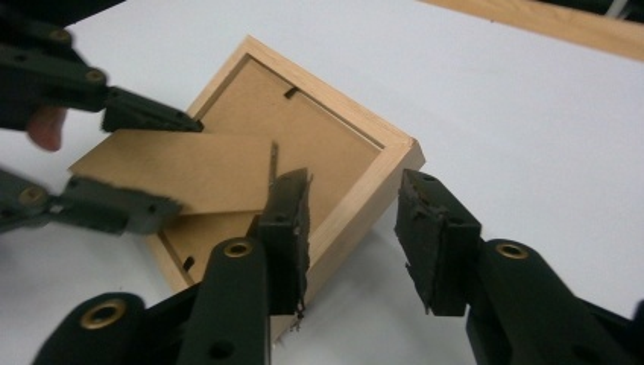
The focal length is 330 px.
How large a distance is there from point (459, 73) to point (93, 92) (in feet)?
0.806

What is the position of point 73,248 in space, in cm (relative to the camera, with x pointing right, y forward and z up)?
(-15.2, 20.1, -4.1)

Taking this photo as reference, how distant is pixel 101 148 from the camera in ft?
0.488

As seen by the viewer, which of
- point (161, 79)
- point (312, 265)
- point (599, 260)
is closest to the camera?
point (312, 265)

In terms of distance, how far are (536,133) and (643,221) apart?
2.91 inches

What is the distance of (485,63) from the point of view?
267 mm

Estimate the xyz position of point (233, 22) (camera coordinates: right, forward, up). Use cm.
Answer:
(-9.6, 35.8, 17.4)

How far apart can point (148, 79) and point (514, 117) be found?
30.9 centimetres

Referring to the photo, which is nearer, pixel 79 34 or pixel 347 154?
pixel 347 154

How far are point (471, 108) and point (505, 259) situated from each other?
199 mm

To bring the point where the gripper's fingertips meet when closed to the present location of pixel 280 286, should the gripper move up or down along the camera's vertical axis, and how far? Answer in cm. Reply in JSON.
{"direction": "down", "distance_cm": 1.7}

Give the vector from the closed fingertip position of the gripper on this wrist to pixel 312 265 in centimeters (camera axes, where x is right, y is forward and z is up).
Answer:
(-1.2, 1.2, -2.5)

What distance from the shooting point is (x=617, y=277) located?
157 mm

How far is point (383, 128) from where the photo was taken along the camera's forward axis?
0.440ft

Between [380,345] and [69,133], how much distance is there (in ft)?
0.945

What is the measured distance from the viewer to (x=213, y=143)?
152 mm

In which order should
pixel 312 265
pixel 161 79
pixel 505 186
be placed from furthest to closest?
pixel 161 79 > pixel 505 186 > pixel 312 265

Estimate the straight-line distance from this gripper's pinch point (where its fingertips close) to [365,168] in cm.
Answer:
2.8

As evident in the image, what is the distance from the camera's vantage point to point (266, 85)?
172mm

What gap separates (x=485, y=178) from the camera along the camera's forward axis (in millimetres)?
199

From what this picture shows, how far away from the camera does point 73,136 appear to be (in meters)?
0.268

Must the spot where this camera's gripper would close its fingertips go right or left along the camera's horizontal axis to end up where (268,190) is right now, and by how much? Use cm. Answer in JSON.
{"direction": "left", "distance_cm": 3.3}

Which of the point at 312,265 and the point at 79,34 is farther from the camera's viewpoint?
the point at 79,34

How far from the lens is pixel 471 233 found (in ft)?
0.228

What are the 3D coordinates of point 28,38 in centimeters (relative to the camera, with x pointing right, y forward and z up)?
(-12.0, 13.5, 5.9)

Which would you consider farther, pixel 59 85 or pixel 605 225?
pixel 605 225

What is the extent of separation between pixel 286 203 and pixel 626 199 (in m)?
0.203
